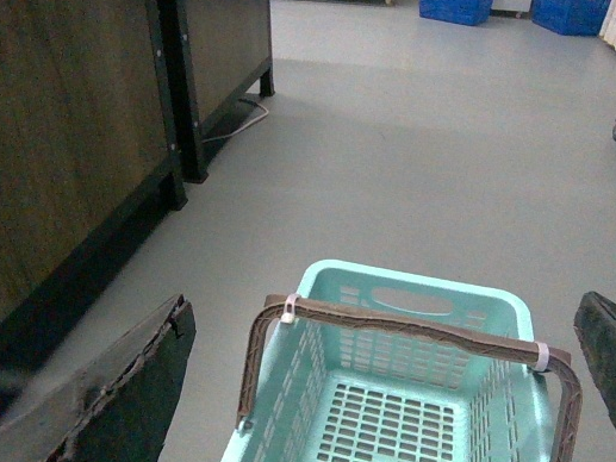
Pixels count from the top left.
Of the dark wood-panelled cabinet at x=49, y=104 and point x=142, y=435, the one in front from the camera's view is point x=142, y=435.
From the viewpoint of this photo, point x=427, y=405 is 68.1 cm away.
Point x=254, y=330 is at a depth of 43.7 cm.
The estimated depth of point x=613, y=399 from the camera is 8.9 cm.
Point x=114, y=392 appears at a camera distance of 7.5 cm.
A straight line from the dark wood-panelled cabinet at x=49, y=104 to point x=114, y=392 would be 71.8 cm long.
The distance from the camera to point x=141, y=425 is 8.3 cm.
